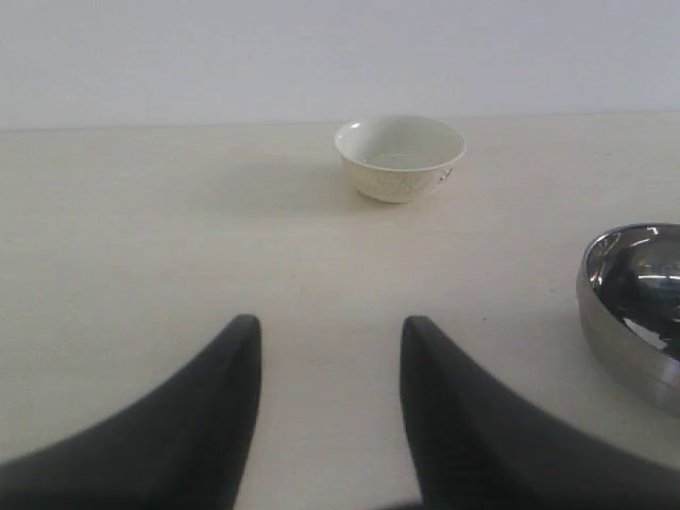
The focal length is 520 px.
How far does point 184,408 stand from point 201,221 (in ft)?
1.41

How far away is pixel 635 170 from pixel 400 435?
41.9 centimetres

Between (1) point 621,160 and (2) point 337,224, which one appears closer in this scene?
(2) point 337,224

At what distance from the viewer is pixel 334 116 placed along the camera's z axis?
67.7 centimetres

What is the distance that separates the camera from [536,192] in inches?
20.58

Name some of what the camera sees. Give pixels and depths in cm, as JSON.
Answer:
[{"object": "steel bowl", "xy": [635, 308], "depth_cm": 34.1}, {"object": "white bowl", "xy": [400, 157], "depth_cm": 56.5}]

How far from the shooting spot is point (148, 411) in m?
0.07

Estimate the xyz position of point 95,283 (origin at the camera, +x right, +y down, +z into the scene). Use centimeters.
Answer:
(-19.2, 4.1, 41.7)

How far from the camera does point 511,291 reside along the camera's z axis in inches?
15.79

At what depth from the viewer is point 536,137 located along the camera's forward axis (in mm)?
632

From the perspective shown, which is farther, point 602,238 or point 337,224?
point 337,224

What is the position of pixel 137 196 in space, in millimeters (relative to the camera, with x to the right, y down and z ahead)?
(-202, -36, 530)

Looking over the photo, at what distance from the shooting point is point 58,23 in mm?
588

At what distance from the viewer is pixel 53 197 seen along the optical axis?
20.89 inches

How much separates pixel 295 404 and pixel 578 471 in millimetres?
278

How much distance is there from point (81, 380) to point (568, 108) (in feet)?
2.10

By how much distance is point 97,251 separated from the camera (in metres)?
0.45

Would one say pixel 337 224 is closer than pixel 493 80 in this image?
Yes
